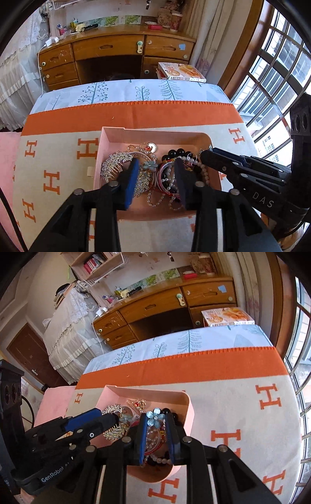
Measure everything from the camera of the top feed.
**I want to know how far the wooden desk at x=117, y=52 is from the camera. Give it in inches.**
25 inches

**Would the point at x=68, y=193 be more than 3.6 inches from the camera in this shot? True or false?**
true

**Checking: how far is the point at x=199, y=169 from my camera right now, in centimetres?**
19 centimetres

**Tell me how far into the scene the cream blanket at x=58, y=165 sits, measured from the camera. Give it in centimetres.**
17 centimetres

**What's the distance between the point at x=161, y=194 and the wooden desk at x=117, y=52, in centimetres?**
81 centimetres

